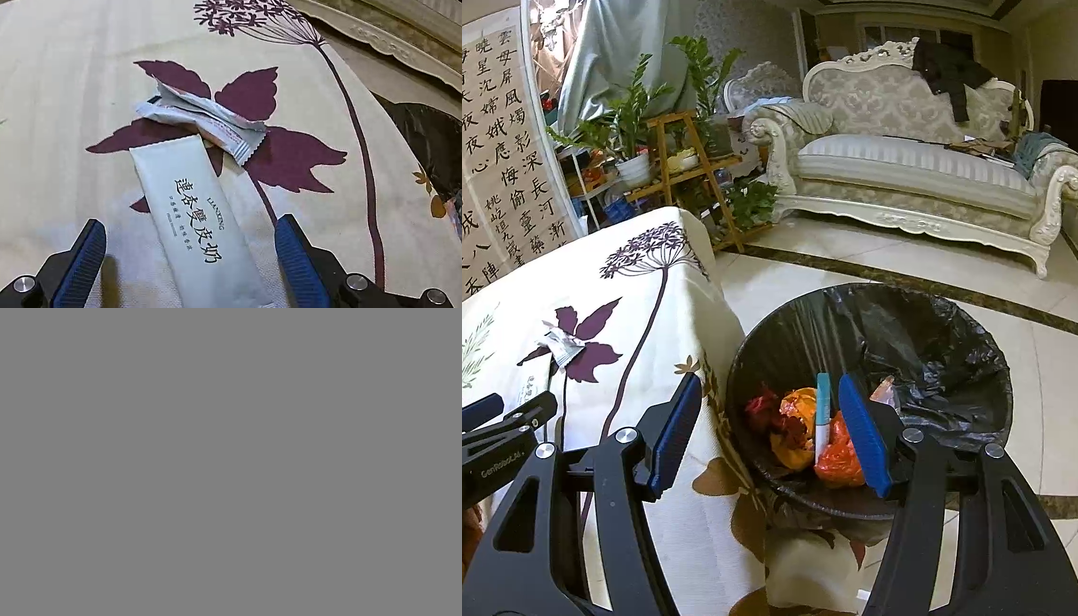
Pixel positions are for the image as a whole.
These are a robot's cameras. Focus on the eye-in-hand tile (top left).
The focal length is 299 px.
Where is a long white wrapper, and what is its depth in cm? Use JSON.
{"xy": [200, 235], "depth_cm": 11.5}
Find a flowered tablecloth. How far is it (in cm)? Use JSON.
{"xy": [30, 93], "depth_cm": 18.8}
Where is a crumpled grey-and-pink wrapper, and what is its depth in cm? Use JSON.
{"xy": [203, 121], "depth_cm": 15.3}
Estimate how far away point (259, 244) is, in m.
0.123
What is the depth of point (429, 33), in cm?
98.8
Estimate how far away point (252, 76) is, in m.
0.193
